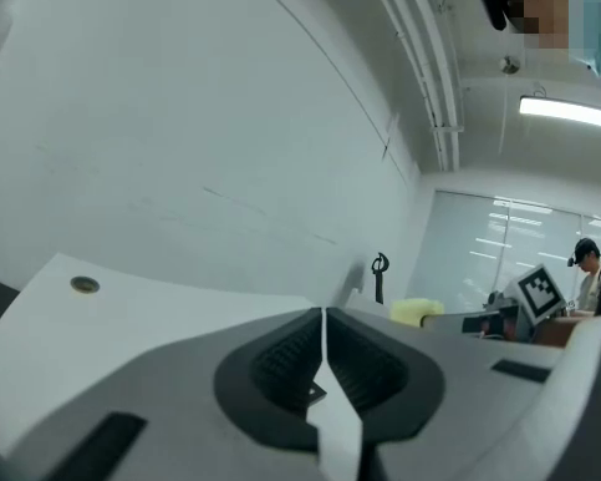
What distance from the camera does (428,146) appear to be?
7.378 feet

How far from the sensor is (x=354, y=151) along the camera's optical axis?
1236mm

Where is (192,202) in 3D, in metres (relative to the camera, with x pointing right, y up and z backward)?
(-0.435, 0.141, -0.702)

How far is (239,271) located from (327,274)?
700 mm

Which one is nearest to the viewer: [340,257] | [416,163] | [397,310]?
[397,310]

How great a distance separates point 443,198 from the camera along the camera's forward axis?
2068 millimetres

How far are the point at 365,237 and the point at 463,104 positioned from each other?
2.450 m

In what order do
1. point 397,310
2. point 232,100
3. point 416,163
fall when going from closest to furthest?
point 397,310 < point 232,100 < point 416,163

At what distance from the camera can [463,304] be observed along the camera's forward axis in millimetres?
1738

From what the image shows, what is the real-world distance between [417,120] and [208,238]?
2.751m

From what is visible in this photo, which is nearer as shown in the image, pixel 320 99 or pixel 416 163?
pixel 320 99

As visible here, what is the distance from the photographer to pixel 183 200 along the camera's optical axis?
67.9 cm

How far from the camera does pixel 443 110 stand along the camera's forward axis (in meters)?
1.379

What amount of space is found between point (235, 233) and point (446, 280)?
7.910 feet

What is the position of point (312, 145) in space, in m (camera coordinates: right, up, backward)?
(0.062, 0.549, -0.996)

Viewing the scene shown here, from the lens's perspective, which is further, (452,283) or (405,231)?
(405,231)

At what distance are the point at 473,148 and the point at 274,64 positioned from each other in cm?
284.2

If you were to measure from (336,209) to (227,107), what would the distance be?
0.905 metres

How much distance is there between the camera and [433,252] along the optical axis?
208.3 cm

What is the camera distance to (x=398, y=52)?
4.276 feet

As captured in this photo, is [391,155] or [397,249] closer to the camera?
[391,155]

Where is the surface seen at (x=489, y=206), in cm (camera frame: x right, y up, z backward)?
(237.8, 36.9, -165.2)

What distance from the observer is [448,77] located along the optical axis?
2.991ft
